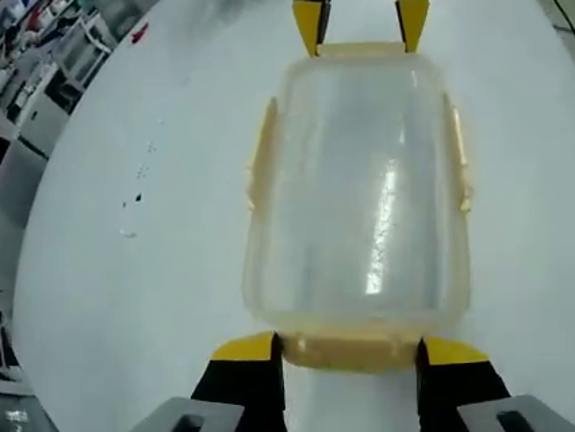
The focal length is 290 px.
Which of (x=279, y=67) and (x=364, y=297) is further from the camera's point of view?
(x=279, y=67)

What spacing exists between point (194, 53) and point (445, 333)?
57.4cm

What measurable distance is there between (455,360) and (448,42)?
1.230 feet

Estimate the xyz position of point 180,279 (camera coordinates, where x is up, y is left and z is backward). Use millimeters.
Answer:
(-68, 118, -292)

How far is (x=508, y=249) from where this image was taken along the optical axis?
18.6 cm

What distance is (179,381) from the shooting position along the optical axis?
0.833ft

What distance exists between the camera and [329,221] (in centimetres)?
20.8

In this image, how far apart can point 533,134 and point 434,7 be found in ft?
0.880

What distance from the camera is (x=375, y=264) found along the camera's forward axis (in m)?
0.188

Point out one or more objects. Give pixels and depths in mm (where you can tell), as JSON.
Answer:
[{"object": "clear plastic food container", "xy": [360, 201]}, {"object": "yellow latch", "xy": [349, 350], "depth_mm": 108}, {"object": "white table", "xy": [153, 214], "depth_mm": 340}]

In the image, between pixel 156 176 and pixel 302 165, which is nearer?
pixel 302 165

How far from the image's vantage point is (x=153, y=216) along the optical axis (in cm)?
33.9

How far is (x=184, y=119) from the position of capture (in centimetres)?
38.5

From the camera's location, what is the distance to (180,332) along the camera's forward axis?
271 millimetres

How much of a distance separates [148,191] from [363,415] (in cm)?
35.6

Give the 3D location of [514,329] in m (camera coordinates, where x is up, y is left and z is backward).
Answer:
(-0.097, -0.175, -0.163)

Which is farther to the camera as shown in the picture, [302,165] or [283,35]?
[283,35]

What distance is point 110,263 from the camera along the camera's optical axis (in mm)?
347
